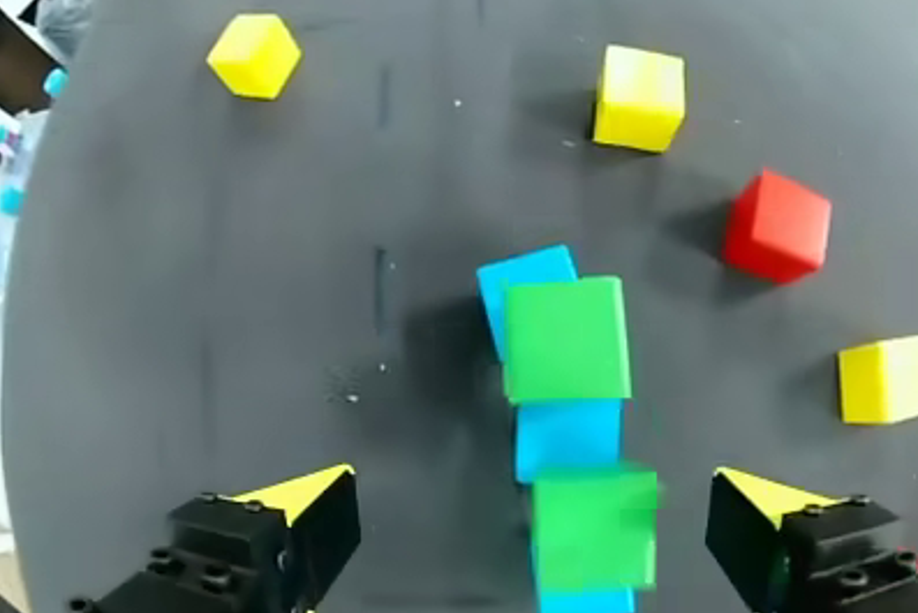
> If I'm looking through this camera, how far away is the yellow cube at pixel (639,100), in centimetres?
16.5
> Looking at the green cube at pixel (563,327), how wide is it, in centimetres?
2.9
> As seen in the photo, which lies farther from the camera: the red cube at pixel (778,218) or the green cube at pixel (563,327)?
red cube
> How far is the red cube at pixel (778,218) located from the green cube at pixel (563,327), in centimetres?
9.4
